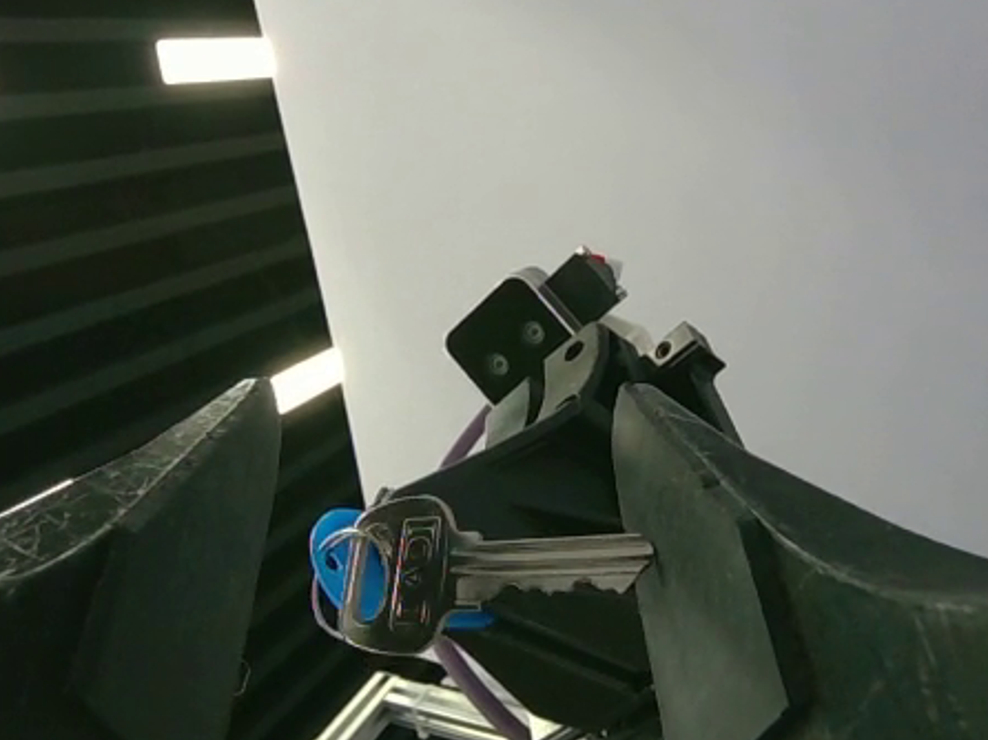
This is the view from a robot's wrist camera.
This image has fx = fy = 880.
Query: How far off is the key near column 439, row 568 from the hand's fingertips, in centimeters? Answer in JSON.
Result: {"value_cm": 3.4}
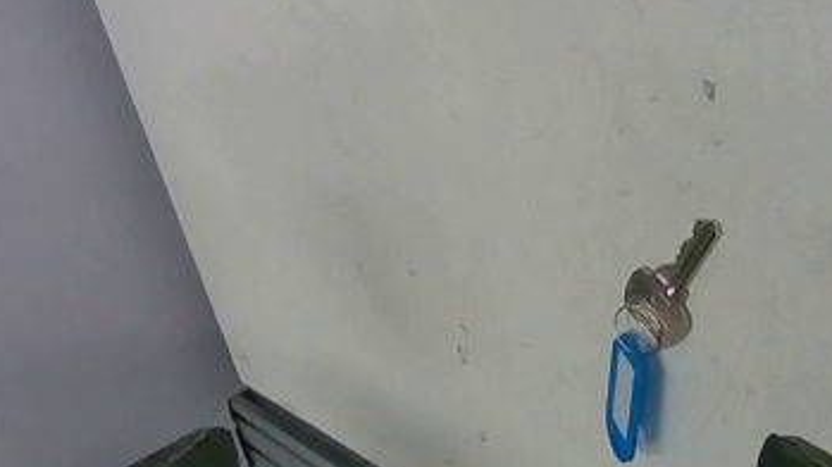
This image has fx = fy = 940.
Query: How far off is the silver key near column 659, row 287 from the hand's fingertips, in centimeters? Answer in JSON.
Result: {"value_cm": 14.6}
